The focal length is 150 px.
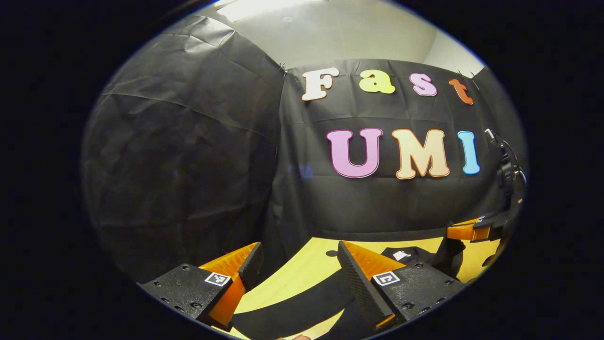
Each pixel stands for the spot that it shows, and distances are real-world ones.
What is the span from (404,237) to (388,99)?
0.891 metres

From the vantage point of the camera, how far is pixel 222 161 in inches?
19.77

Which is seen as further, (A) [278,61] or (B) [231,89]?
(A) [278,61]

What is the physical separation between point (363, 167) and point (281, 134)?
56.9 cm

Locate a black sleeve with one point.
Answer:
(302,302)

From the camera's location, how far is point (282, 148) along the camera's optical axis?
3.090 ft

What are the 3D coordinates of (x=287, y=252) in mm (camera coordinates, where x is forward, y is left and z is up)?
(891, 100, -637)

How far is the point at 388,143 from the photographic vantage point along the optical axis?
66.8 cm

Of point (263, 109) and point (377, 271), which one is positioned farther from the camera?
point (263, 109)

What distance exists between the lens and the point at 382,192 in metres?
0.688

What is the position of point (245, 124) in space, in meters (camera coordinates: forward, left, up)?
(0.618, 0.258, 0.245)

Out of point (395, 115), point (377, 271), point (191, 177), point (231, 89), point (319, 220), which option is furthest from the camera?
point (319, 220)

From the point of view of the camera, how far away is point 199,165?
400mm

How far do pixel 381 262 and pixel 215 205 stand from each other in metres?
0.525

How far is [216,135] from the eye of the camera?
0.463 m

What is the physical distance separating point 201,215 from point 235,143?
0.349 meters

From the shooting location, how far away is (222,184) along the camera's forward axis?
0.498 m

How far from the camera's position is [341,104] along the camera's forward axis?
791 millimetres
